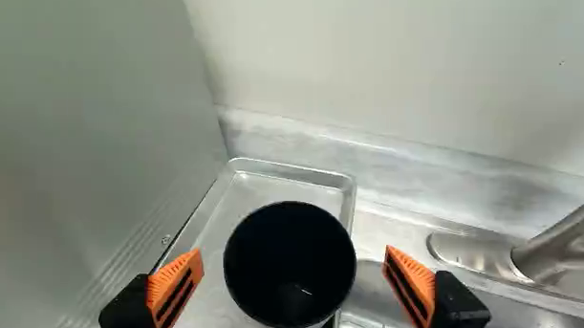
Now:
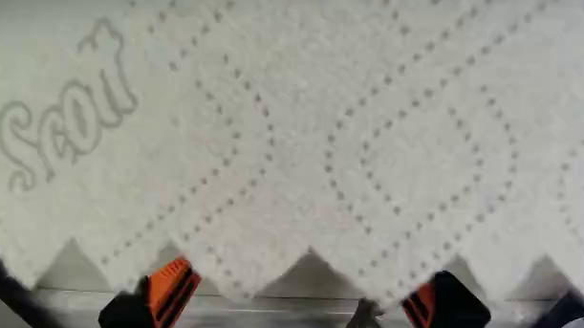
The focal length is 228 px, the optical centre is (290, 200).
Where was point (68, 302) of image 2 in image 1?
[244, 119]
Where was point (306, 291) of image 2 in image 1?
[514, 147]
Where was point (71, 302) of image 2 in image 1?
[247, 119]
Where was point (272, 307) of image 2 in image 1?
[464, 158]
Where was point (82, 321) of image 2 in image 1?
[253, 142]
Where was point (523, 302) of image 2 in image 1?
out of view
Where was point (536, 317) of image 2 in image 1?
out of view
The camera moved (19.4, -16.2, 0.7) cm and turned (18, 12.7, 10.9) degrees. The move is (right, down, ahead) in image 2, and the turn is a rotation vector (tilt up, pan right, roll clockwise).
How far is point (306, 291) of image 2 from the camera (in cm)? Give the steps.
Match in image 1: (514, 147)
Lens distortion: small
Without the rotation = (514, 147) rotated by (-18, -12.7, -10.9) degrees = (420, 193)
Shift in x = 420 - 306 = 114 px
Pixels from centre = 420 - 290 = 130 px
Depth = (focal length × move right - pixels from centre × move ahead) / shift = (228 × 19.4 - 130 × 0.7) / 114 = (4423.2 - 91) / 114 = 4332.2 / 114 = 38.0 cm
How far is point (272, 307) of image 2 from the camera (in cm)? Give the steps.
Match in image 1: (464, 158)
Lens distortion: small
Without the rotation = (464, 158) rotated by (-18, -12.7, -10.9) degrees = (389, 208)
Shift in x = 389 - 272 = 117 px
Pixels from centre = 389 - 290 = 99 px
Depth = (focal length × move right - pixels from centre × move ahead) / shift = (228 × 19.4 - 99 × 0.7) / 117 = (4423.2 - 69.3) / 117 = 4353.9 / 117 = 37.2 cm
